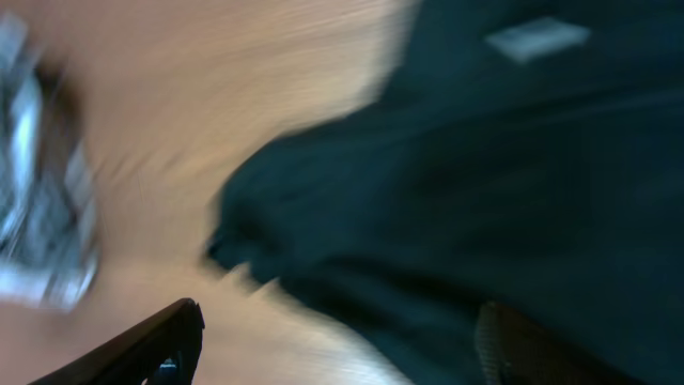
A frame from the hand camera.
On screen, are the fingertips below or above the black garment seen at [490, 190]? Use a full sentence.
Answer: In the frame, the fingertips are below the black garment seen at [490, 190].
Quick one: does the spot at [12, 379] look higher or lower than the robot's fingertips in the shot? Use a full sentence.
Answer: The spot at [12, 379] is lower in the shot.
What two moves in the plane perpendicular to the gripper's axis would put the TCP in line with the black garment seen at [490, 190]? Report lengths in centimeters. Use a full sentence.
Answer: The sideways and vertical offset from the gripper's axis to the black garment seen at [490, 190] is 11.3 cm right and 3.7 cm down.
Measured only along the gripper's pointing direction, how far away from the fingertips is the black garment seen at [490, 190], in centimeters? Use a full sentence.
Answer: Along the gripper's pointing direction, the black garment seen at [490, 190] lies ahead of the fingertips by 16.7 cm.
